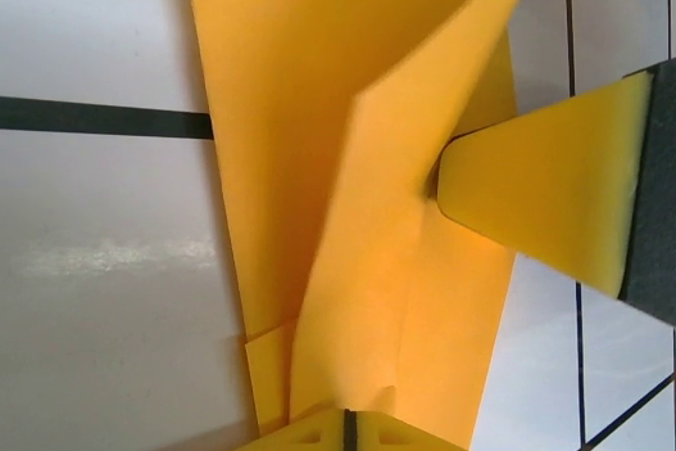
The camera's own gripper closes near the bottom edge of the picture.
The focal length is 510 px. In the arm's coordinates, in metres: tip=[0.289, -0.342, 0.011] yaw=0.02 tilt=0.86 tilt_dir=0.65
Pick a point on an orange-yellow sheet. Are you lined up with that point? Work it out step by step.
Orange-yellow sheet: at (346, 53)
Going straight down, the gripper lands at: (334, 431)
Gap right in the image ≈ -0.001 m
Gap up in the image ≈ 0.070 m
Image right, in the arm's axes = (cos(yaw), sin(yaw)) = (cos(0.02), sin(0.02)) = (1.000, 0.020)
Image up, in the arm's axes = (-sin(yaw), cos(yaw)) = (-0.020, 1.000)
Move = gap right · image right + gap up · image up = -0.001 · (1.000, 0.020) + 0.070 · (-0.020, 1.000) = (-0.002, 0.070) m
New position = tip + move = (0.289, -0.342) + (-0.002, 0.070) = (0.287, -0.272) m
Length of the move = √((-0.002)² + 0.070²) = 0.070 m
Lined up (within 0.02 m)? 0.070 ≥ 0.02, so no
